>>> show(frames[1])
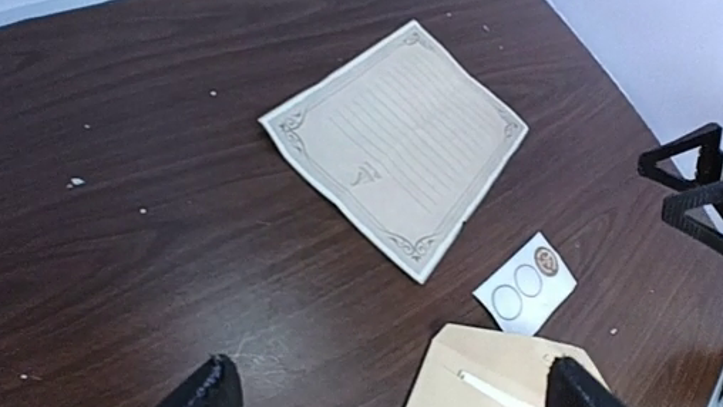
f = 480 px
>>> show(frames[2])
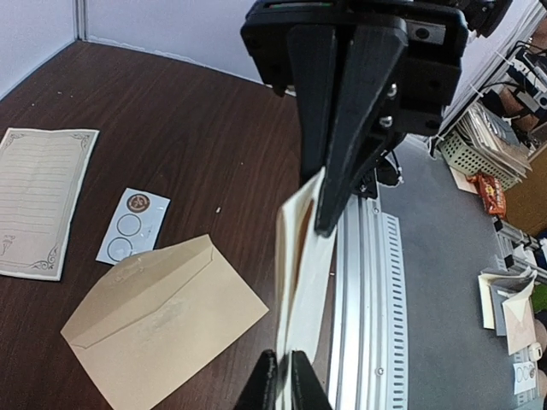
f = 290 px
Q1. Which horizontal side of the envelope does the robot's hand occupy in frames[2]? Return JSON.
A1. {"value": "right"}

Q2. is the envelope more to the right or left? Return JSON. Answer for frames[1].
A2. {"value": "right"}

